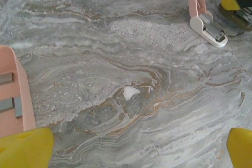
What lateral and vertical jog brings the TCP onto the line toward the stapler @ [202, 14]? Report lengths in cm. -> right by 10.0 cm, up by 3.5 cm
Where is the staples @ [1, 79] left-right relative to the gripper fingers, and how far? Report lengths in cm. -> left by 17.8 cm
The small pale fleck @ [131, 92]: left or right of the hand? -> left
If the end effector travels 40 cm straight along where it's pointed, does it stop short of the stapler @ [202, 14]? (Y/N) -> N
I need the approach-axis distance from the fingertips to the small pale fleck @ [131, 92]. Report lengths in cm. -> around 12.7 cm
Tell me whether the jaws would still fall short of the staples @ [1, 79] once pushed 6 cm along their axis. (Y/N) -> Y
